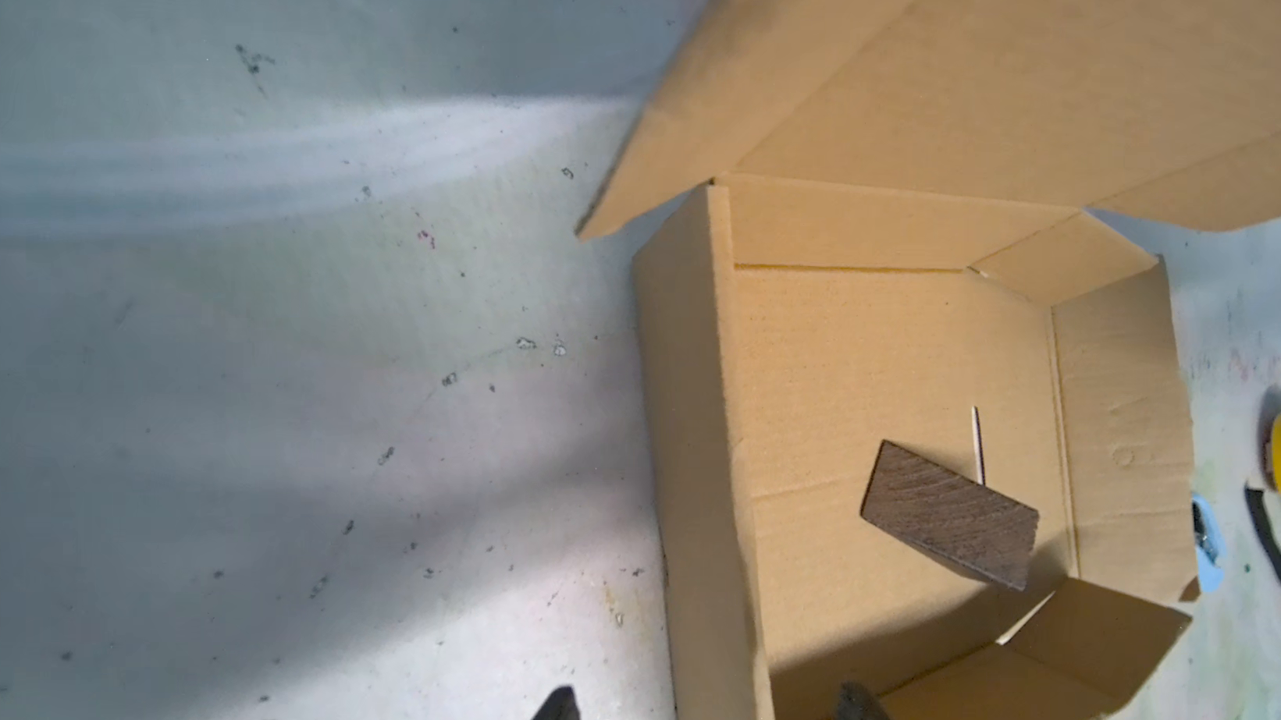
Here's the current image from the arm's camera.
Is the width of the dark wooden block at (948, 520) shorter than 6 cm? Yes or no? yes
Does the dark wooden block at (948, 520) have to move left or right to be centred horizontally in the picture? left
